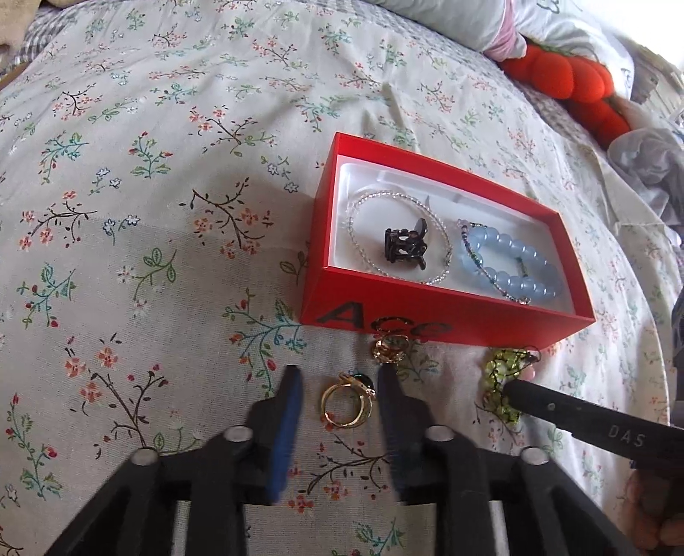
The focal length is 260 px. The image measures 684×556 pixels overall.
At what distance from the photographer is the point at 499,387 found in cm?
17.6

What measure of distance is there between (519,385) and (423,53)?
440 mm

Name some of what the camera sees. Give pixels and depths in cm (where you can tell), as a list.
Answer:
- red box [428, 319]: 15.3 cm
- gold ornament [389, 349]: 17.5 cm
- green stone [349, 402]: 15.4 cm
- floral bedspread [150, 180]: 16.7 cm
- clear bead strand [449, 253]

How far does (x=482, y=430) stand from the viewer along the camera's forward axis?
0.159 m

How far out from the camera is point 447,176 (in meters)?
0.181

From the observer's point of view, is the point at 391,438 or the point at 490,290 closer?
the point at 391,438

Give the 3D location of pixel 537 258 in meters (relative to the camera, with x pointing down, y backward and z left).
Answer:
(-0.019, -0.178, -0.128)

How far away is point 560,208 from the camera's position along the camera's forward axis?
0.318 metres

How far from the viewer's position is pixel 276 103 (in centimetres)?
23.8

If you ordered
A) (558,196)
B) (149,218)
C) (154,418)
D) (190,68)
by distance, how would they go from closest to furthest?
(154,418), (149,218), (190,68), (558,196)

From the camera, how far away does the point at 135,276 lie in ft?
0.461

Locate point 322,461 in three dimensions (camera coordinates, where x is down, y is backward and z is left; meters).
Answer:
(0.083, -0.134, 0.010)

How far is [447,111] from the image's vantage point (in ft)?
1.181

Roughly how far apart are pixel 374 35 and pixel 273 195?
33.4 cm

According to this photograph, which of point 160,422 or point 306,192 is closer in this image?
point 160,422

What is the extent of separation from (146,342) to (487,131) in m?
0.460

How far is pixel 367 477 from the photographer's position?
136mm
